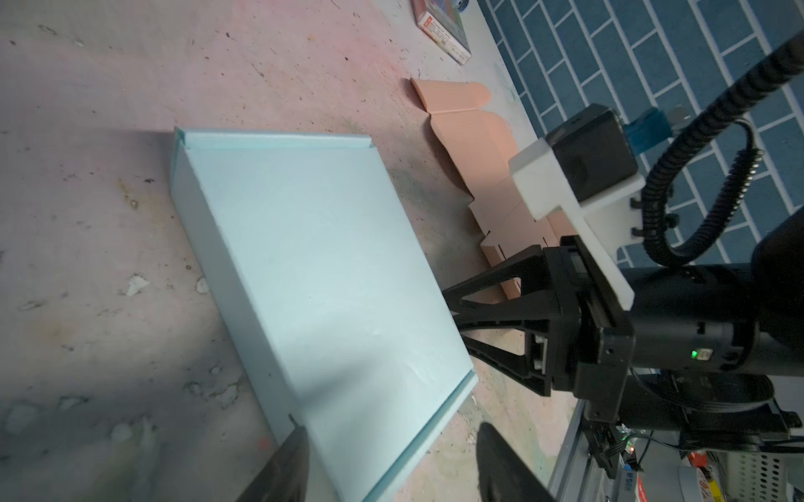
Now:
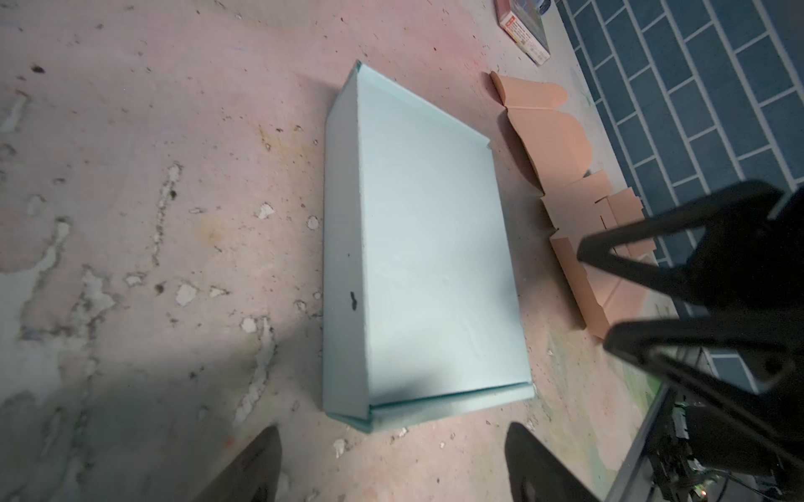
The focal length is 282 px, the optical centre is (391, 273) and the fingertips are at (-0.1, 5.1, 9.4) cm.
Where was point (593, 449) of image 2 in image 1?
[534, 442]
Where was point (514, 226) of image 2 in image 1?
[445, 239]
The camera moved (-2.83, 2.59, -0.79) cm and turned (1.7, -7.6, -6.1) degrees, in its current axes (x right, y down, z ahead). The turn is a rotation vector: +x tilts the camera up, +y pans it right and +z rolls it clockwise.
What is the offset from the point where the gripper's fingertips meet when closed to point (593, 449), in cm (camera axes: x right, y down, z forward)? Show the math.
Same point in image 1: (534, 442)
Lens distortion: small
With the camera's turn undone = (534, 442) rotated by (-1.7, 7.6, 6.1) degrees = (566, 485)
Disparity in y = 485 − 449 = 36 px
Pixels from centre = 485 − 273 = 212 px
Depth = (focal length × move down − pixels from centre × move ahead) / disparity = (282 × 2.59 − 212 × (-0.79)) / 36 = (730.38 − (-167.48)) / 36 = 897.86 / 36 = 24.9 cm
Right of the camera ≈ 18.0 cm
Down from the camera ≈ 14.5 cm
From the fingertips = (right, down, depth) − fingertips = (18.0, 14.5, 24.9) − (-0.1, 5.1, 9.4) = (18.1, 9.4, 15.5) cm
Is that point where the fingertips would close? no
